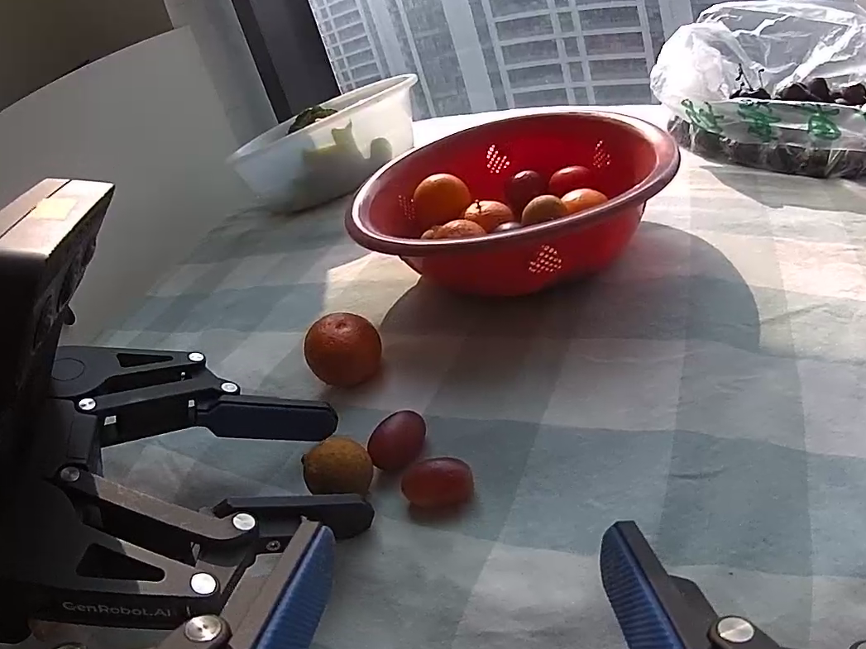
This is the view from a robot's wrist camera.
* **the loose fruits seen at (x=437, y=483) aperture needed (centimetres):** 1.8
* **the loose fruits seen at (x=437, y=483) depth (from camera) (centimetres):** 17.4
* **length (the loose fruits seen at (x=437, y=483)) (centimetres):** 2.6
